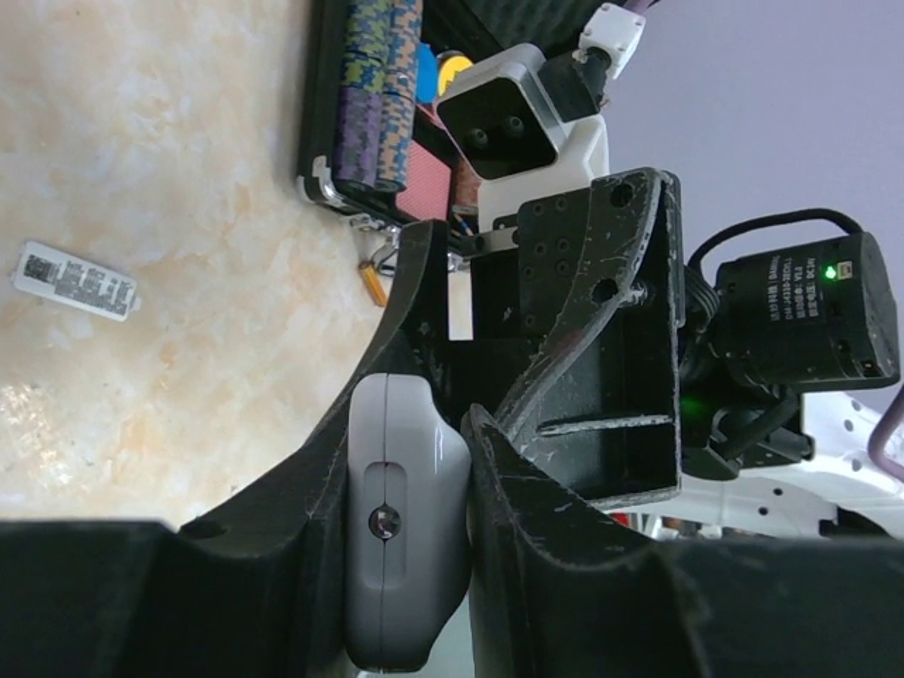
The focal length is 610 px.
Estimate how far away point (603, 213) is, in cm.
18.9
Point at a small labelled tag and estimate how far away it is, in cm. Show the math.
Position in the image: (55, 276)
Edges: (69, 303), (85, 260)
Span in the image = √((85 - 69)² + (303 - 260)²) = 46 px
Real span ≈ 2.3 cm
Distance = focal length × real span / span in the image = 610 × 2.3 / 46 = 30.5 cm
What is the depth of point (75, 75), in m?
0.301
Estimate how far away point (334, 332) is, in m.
0.485
